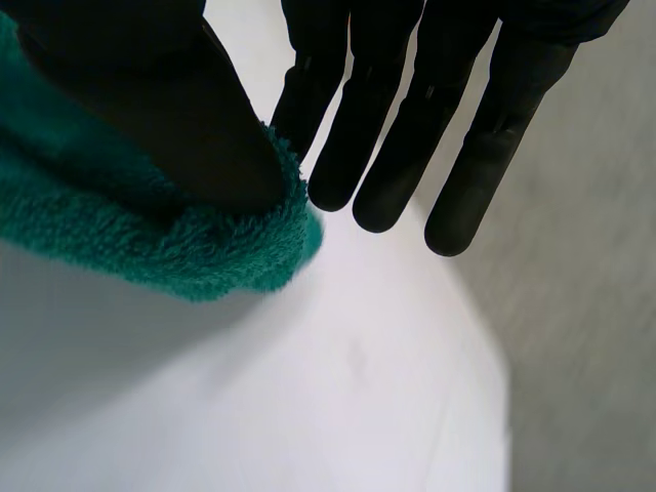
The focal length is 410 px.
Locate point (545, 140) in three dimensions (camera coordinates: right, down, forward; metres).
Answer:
(0.310, -0.143, 0.562)

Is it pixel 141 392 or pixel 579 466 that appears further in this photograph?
pixel 579 466

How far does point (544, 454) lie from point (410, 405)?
0.48 m

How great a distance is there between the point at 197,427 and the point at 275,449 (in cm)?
5.1

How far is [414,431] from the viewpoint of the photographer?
0.34 meters

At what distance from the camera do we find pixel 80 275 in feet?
0.59

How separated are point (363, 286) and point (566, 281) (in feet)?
1.26

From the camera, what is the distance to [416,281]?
0.51 metres

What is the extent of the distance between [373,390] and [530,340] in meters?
0.43

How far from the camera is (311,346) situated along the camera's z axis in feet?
0.93

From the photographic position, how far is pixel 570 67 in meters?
0.53

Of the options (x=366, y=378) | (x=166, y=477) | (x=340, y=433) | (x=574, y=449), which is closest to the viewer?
(x=166, y=477)

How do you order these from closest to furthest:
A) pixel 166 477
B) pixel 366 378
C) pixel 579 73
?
pixel 166 477
pixel 366 378
pixel 579 73

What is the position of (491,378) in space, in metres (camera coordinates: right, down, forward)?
(0.242, 0.197, 0.582)

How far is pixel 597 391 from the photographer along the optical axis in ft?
2.00

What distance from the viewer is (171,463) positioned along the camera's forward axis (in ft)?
0.57

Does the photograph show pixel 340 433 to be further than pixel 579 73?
No

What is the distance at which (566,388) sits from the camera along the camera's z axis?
0.63 metres

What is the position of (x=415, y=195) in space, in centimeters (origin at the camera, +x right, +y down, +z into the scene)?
(14.8, -7.7, 65.6)

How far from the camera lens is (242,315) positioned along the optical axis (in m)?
0.24

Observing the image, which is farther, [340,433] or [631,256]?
[631,256]

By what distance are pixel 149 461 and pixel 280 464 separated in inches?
2.99

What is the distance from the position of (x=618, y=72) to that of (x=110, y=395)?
2.107 feet
